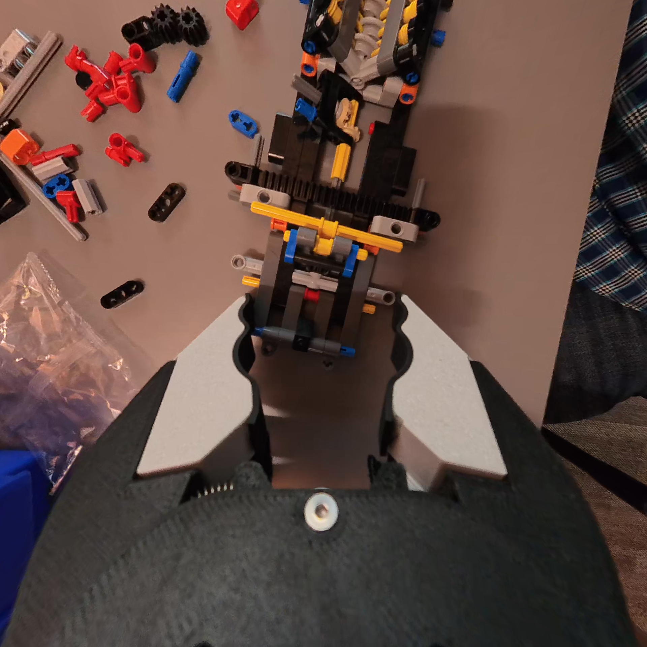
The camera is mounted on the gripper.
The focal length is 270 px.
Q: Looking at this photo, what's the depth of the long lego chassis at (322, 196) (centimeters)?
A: Its depth is about 13.0 cm.
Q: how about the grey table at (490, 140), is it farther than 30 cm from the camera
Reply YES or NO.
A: NO.
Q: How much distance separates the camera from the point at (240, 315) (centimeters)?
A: Depth: 11.3 cm.
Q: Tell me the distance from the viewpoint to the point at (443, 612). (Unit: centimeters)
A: I'd say 3.9 cm.
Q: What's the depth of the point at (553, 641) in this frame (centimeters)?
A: Roughly 3.6 cm.
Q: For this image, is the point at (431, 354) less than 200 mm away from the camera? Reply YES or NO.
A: YES.
